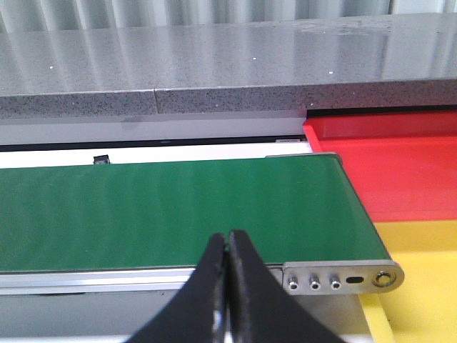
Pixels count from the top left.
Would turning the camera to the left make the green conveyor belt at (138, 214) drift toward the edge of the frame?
no
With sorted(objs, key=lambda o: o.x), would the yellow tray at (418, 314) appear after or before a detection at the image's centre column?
after
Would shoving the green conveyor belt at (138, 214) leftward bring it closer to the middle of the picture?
no
